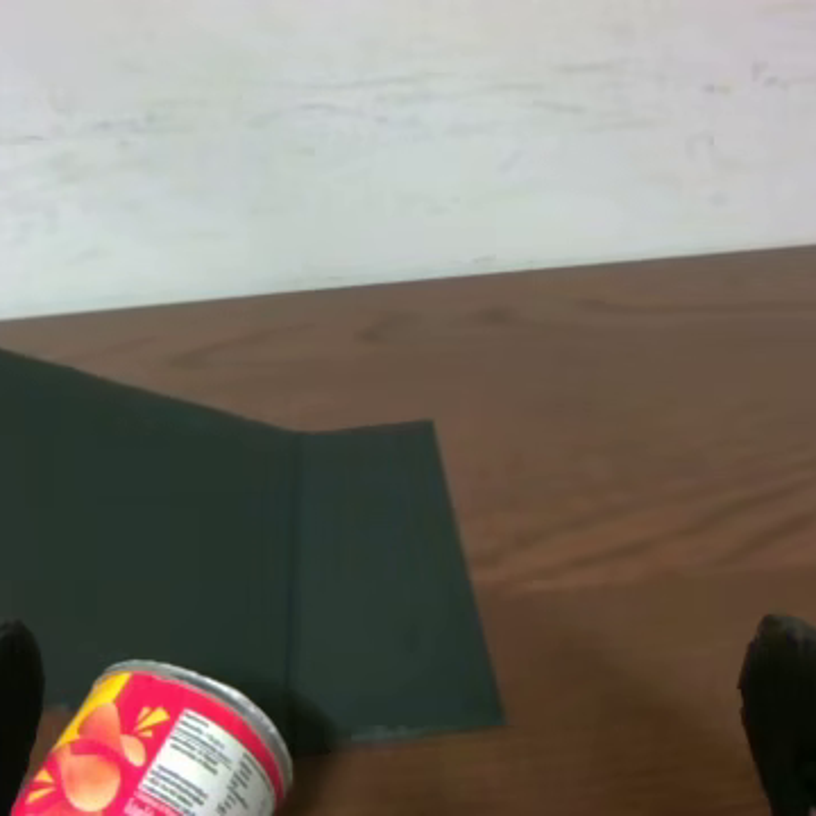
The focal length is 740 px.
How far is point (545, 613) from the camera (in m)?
0.305
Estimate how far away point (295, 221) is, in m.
0.592
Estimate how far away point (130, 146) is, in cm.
55.7
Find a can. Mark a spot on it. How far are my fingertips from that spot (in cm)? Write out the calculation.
Where the fingertips would meet: pixel (379, 675), depth ≈ 9.5 cm
Can: pixel (168, 749), depth ≈ 19.1 cm
Ahead = object depth - fingertip depth = 19.1 - 9.5 = 9.6 cm
Right of the fingertips ≈ -5.5 cm
Down from the fingertips ≈ 5.5 cm
Total distance = √(ahead² + right² + down²) = √(9.6² + (-5.5)² + 5.5²) = 12.4 cm
